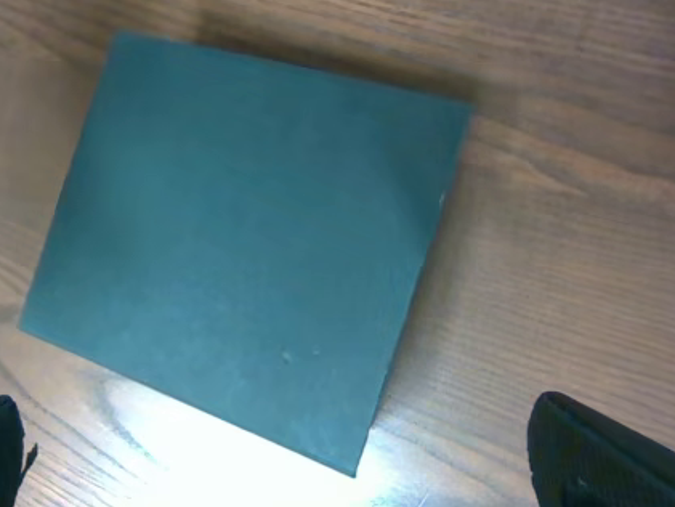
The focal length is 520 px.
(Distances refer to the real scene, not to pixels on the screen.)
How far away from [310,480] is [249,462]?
0.041 m

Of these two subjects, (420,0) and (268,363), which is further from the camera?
(420,0)

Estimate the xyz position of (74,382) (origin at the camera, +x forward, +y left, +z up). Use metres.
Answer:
(0.359, 0.192, -0.095)

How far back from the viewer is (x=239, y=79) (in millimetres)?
269

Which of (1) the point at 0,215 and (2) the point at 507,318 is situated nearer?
(2) the point at 507,318

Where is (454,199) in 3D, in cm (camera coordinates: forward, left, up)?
(33.1, -7.0, 3.3)

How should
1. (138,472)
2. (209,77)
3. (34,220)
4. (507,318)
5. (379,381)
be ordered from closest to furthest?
(379,381) < (209,77) < (507,318) < (138,472) < (34,220)

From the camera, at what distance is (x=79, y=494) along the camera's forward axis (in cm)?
35.3

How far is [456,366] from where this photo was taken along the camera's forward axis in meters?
0.324

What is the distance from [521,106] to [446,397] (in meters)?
0.180

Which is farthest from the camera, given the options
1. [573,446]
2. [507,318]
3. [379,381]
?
[507,318]

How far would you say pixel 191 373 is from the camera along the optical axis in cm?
26.0

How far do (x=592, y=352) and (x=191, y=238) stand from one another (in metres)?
0.233

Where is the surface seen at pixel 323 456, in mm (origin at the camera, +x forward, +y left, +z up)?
(248, 8, -96)

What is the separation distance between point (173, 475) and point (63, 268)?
164 mm

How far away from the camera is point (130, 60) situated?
0.914ft

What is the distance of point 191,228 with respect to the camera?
0.265 m

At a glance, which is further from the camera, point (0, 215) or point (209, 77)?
point (0, 215)

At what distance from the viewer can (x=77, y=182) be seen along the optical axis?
0.277 m

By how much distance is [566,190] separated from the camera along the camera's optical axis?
1.057ft

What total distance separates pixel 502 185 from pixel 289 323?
0.160 metres

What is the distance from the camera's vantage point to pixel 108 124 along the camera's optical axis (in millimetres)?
277

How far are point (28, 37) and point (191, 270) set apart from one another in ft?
0.910
